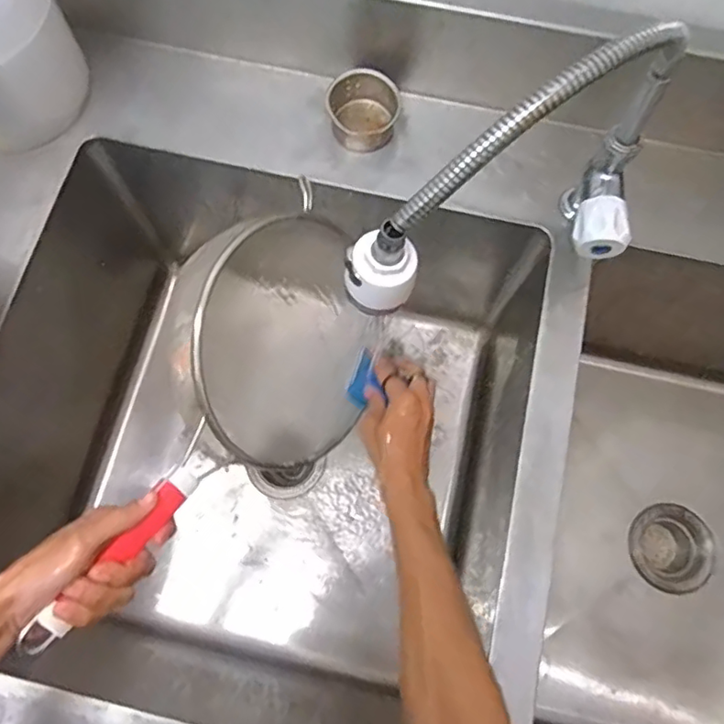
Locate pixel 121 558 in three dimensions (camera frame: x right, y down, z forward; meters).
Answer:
(-0.168, 0.138, 0.409)

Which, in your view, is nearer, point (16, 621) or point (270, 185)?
point (16, 621)

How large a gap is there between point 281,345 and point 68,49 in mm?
420

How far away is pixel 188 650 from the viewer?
0.666m

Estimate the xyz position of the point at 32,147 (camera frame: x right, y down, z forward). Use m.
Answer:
(-0.347, -0.227, 0.615)

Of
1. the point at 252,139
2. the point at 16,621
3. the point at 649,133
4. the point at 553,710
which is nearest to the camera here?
the point at 16,621

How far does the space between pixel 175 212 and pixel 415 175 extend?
0.284 m

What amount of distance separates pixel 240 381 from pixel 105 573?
0.450 metres

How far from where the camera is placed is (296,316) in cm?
81.5

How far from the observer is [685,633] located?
0.803 meters

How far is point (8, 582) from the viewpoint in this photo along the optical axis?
373mm

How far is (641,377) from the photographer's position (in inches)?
35.01

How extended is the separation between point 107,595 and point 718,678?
2.717 feet

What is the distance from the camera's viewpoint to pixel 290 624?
2.512 ft

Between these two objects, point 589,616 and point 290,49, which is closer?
point 290,49

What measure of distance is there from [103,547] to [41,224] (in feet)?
1.181

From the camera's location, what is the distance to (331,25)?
0.649m

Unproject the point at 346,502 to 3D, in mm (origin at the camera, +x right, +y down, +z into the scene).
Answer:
(-21, 198, 821)

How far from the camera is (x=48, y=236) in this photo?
0.596 meters

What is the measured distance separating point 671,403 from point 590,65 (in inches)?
28.23

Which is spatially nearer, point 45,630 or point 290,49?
point 45,630

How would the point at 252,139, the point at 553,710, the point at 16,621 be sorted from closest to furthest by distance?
the point at 16,621 → the point at 252,139 → the point at 553,710

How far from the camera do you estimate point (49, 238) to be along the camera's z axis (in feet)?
1.960
